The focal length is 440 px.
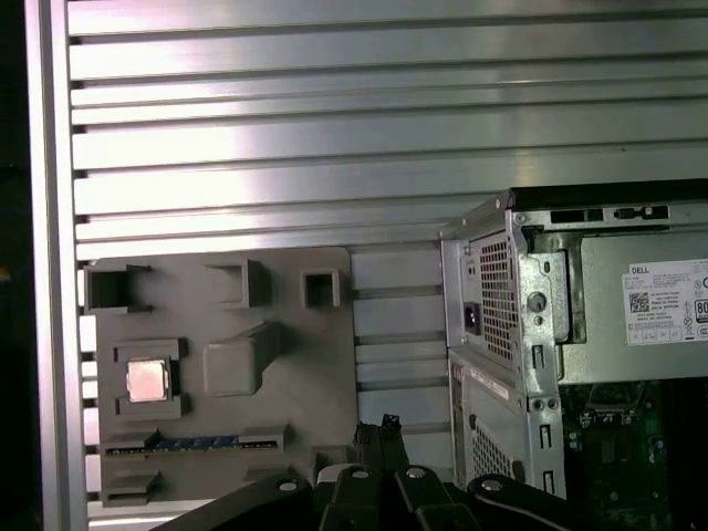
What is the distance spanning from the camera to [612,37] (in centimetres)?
39.5

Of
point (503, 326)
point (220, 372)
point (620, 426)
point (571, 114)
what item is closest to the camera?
point (220, 372)

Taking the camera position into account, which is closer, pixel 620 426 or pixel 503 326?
pixel 503 326

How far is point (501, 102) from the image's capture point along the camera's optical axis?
391 mm

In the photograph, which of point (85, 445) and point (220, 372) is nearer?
point (220, 372)

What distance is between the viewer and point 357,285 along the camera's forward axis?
15.04 inches

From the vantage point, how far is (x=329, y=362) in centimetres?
37.4

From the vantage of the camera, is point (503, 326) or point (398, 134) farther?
point (398, 134)

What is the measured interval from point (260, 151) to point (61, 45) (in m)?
0.201

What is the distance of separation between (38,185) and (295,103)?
23.7cm

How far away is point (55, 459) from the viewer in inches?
14.73

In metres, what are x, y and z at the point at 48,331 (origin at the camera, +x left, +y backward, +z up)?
(0.266, -0.376, -0.053)

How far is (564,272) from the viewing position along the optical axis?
21.4cm

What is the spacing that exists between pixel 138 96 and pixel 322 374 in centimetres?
29.3

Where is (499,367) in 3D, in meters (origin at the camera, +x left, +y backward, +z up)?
(-0.094, -0.281, -0.062)

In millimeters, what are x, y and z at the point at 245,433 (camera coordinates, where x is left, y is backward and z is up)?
(90, -360, -134)

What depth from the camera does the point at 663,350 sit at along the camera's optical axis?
0.742 feet

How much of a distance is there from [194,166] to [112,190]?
0.075 meters

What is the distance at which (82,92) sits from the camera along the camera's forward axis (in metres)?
0.384

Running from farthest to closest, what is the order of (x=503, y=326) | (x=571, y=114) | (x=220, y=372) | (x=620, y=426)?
(x=571, y=114), (x=620, y=426), (x=503, y=326), (x=220, y=372)

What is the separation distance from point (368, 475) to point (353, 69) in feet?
1.189

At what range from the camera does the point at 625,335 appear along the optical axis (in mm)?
226

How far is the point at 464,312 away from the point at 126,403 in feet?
0.951
